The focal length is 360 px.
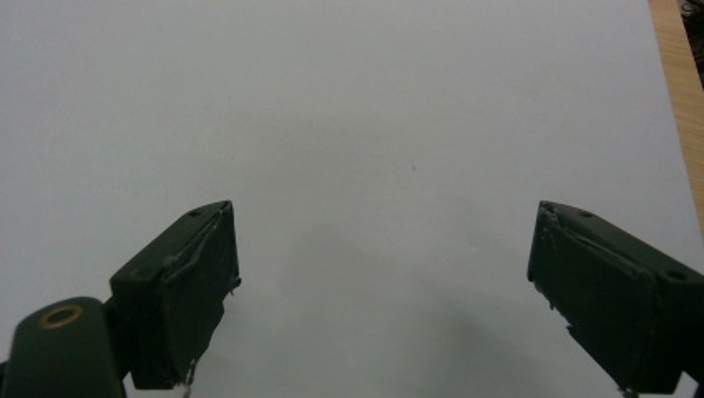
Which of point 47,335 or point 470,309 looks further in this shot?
point 470,309

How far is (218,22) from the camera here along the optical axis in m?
0.196

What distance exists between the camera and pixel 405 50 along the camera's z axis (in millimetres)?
193

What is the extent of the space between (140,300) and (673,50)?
1.059ft

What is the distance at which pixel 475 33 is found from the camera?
20.4cm

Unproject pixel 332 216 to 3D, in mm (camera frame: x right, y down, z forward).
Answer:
(-7, 7, 140)

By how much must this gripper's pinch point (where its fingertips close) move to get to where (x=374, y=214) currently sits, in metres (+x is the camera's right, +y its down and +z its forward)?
(0.000, 0.000, 0.030)

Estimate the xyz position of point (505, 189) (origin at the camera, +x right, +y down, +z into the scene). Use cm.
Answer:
(6.5, -0.4, 15.2)

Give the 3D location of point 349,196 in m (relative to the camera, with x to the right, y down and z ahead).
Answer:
(-0.001, -0.001, 0.145)

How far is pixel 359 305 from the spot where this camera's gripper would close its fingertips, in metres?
0.033

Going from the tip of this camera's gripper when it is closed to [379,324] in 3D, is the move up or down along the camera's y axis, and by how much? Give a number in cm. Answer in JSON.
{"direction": "down", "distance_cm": 3.6}

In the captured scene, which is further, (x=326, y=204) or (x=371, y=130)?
(x=371, y=130)

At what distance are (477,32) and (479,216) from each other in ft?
0.395

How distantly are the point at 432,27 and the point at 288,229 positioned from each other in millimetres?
147

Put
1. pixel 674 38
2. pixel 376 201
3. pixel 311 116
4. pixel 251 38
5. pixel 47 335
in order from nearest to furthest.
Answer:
pixel 47 335, pixel 376 201, pixel 311 116, pixel 251 38, pixel 674 38

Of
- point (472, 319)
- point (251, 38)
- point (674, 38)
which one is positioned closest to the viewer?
point (472, 319)

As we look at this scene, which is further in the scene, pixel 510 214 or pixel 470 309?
pixel 510 214

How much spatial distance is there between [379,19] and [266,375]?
18.9 cm

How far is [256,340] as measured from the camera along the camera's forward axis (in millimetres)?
116

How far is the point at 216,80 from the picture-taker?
17.3cm

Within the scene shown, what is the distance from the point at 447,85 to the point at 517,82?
38 mm

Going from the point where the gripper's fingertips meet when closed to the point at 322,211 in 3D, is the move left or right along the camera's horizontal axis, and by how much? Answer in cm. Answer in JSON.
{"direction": "left", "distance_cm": 2.0}

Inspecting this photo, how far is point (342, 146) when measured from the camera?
0.158m

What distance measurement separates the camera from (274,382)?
11.0 cm

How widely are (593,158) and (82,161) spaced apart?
22.0 cm

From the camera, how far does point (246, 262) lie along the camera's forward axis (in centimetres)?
12.9

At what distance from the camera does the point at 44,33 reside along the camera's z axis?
0.606 ft
